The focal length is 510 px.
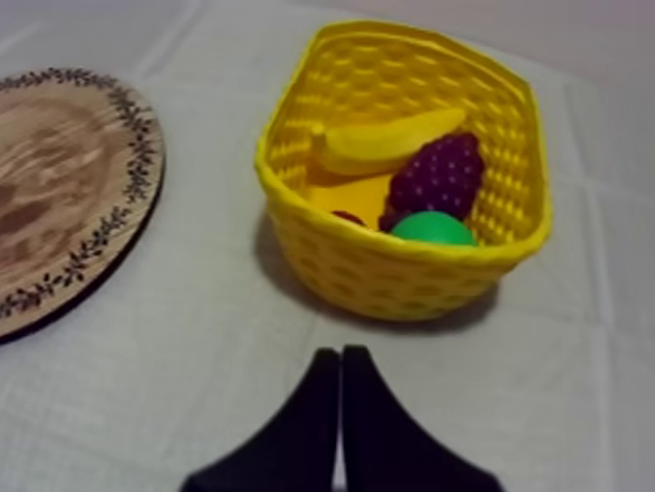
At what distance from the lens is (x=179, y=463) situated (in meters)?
0.268

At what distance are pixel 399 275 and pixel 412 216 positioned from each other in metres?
0.077

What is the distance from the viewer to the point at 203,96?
0.465m

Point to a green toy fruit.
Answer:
(434, 229)

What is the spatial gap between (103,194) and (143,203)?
0.039 meters

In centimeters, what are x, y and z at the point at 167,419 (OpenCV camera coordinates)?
(-9.7, 10.4, 28.4)

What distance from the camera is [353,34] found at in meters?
0.374

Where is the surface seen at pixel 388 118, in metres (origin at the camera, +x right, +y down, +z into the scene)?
(0.053, -0.112, 0.434)

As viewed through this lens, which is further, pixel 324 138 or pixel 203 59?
pixel 203 59

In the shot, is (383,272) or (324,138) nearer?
(383,272)

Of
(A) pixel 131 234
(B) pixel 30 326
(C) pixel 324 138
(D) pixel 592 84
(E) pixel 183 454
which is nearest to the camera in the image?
(E) pixel 183 454

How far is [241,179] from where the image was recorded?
1.328 feet

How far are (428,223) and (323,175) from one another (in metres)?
0.110

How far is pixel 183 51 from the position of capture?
0.506 m

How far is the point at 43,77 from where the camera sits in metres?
0.450

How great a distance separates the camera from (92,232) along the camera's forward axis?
0.347 meters

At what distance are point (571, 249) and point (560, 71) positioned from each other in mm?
310

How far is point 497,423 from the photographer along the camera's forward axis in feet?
0.998
